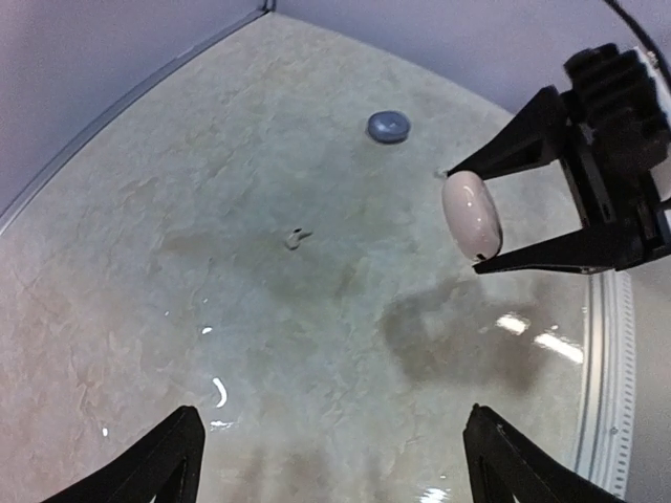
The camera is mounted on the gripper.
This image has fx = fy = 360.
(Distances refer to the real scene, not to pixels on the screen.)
dist the point at (120, 449) to the point at (559, 280)? Round it. Don't use digits.
Twenty-one inches.
how about the point at (559, 280), is it farther than 30 inches from the camera
Nope.
Judging from the image, how far is the point at (72, 206) from the point at (260, 84)? Round it. Don't use digits.
Thirteen inches.
Where along the depth axis is the point at (249, 220), counting from the camera? Round it. Don't use digits.
Fifteen inches.
How far away does the point at (260, 84) sit from the point where this was shot? Round it. Don't use digits.
Twenty inches.
is the point at (120, 449) further away than 20 inches from cam
Nope.
